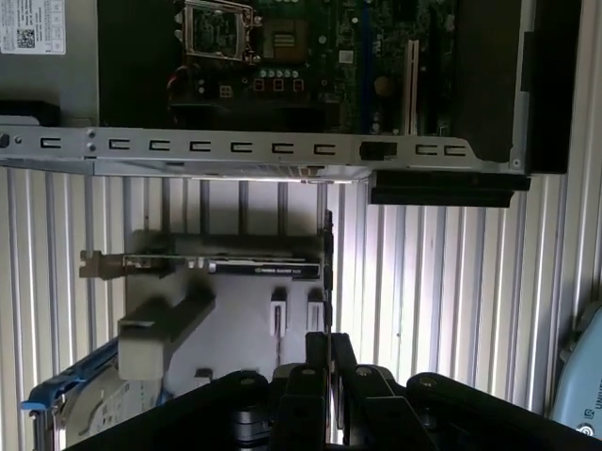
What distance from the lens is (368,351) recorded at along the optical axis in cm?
37.9

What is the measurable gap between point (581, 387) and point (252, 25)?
45.4 centimetres

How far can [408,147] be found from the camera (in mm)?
196

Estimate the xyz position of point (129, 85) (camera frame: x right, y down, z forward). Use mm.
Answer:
(-116, -97, 247)

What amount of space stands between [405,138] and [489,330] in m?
0.27

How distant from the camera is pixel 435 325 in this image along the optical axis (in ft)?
1.23

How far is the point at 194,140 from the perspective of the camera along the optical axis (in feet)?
0.65

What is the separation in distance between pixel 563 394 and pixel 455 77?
1.030ft

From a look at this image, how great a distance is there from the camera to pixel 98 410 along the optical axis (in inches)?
10.58

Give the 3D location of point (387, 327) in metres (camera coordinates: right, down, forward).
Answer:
(0.087, 0.099, 0.377)

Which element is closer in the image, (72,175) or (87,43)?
(87,43)

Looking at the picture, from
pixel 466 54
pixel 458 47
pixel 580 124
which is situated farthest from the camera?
pixel 580 124

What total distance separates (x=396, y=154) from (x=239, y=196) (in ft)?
0.67

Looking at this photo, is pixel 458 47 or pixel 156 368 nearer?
pixel 156 368

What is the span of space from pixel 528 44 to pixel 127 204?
0.35 meters

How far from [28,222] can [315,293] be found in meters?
0.30

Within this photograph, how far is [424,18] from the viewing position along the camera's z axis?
1.120ft

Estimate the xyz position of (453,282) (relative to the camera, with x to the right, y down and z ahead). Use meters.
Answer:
(0.153, 0.053, 0.372)

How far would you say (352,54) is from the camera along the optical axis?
1.135 feet

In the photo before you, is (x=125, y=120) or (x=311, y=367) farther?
(x=125, y=120)

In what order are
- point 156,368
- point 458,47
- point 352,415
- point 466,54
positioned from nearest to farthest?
1. point 352,415
2. point 156,368
3. point 466,54
4. point 458,47

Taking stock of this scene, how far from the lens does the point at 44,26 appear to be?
0.687 feet

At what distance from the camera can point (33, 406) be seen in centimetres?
21.9
